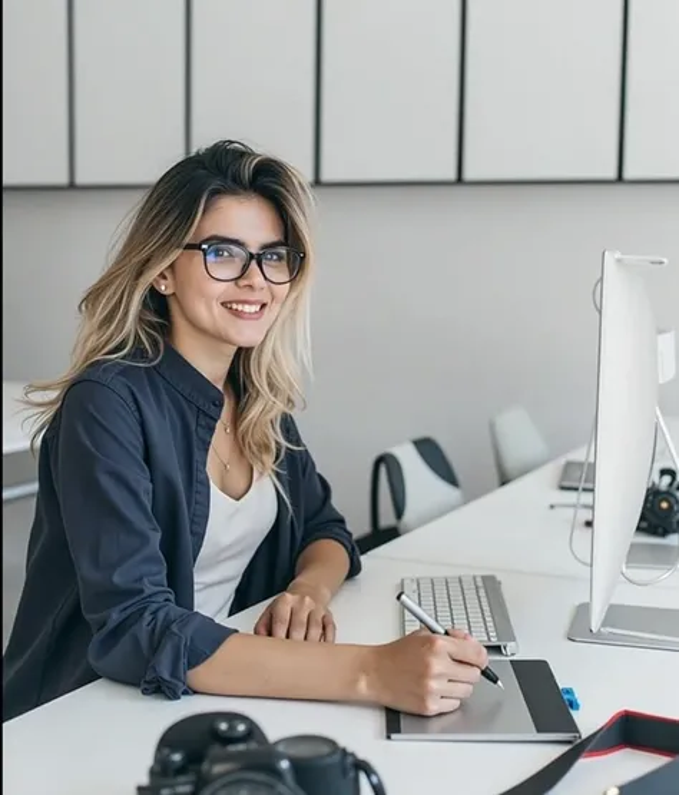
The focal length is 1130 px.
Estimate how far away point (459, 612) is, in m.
1.665
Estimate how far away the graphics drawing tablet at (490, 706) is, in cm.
121.8
